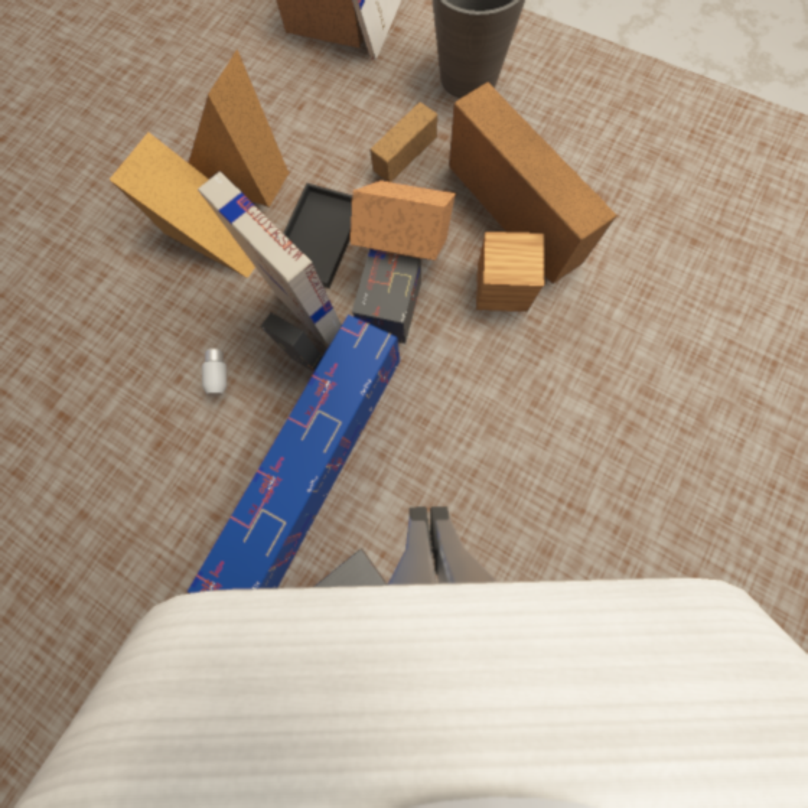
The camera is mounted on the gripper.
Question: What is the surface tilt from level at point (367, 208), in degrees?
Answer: 47

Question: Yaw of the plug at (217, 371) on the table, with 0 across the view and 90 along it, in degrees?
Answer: 83

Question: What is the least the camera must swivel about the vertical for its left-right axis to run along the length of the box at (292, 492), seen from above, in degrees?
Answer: 63

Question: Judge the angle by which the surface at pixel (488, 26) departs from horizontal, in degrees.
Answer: 81

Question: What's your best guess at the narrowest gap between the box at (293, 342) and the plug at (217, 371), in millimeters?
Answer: 56

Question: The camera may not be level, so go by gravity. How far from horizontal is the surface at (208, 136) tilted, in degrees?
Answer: 90

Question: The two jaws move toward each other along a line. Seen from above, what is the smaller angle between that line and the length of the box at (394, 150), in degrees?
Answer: 46

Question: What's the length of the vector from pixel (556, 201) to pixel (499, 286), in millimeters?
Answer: 75

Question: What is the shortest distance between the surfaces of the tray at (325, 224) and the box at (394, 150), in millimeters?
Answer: 34

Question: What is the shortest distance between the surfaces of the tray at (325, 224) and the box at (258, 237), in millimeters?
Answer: 5

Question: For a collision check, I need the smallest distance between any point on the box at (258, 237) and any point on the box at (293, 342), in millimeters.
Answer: 9

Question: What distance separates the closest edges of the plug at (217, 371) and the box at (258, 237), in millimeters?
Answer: 70

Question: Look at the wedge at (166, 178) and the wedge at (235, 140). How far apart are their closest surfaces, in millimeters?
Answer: 12

